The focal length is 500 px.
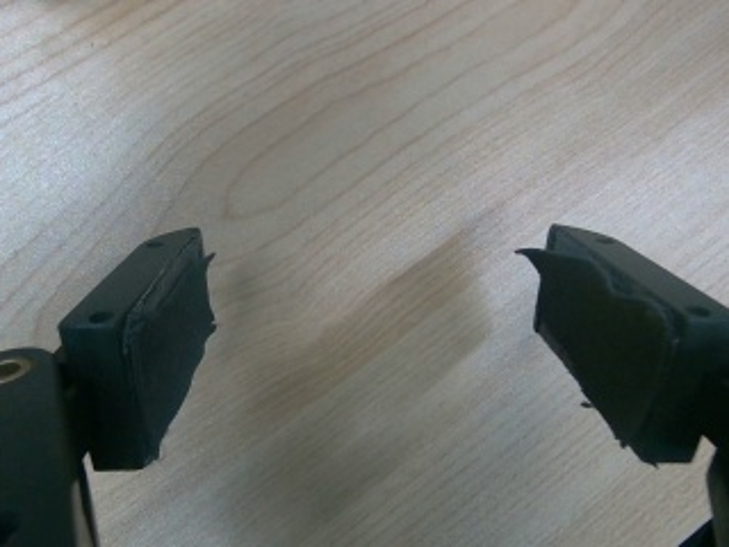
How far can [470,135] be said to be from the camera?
124 mm

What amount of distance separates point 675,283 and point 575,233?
0.022 metres

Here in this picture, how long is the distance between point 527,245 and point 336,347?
0.055 m

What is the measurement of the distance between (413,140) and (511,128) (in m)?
0.025

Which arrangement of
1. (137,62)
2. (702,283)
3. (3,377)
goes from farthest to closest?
(702,283), (137,62), (3,377)

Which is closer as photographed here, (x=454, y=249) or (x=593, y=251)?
(x=593, y=251)

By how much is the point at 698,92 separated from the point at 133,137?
144mm

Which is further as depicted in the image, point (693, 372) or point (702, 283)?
point (702, 283)

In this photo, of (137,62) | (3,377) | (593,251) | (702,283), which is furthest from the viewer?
(702,283)

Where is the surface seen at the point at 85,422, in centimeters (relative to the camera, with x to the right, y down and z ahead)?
(-4.1, 2.2, 7.1)

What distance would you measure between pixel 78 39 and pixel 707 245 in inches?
6.49

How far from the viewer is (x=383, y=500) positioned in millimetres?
120

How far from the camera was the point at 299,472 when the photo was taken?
117mm

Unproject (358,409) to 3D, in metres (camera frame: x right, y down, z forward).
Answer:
(-0.001, 0.033, 0.120)

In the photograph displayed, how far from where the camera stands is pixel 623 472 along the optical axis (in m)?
0.130

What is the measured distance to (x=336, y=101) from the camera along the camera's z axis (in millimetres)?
119

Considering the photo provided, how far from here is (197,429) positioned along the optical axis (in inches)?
4.48

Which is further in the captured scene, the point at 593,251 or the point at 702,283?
the point at 702,283

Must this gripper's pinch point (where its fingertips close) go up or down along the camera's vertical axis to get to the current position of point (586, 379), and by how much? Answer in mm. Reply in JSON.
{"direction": "down", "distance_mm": 23}

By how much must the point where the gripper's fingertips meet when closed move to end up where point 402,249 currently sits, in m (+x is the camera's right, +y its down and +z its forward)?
(0.009, -0.001, 0.014)

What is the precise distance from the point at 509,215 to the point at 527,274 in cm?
1.6

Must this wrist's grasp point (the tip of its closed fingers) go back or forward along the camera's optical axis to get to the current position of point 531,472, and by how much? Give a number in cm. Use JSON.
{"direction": "forward", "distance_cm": 1.8}

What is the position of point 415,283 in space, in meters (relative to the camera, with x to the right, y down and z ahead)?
(0.012, 0.003, 0.122)

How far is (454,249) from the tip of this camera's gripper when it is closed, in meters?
0.027

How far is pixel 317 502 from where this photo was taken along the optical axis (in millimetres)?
118

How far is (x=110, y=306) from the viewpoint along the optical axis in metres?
0.072

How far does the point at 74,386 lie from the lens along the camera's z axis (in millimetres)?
70
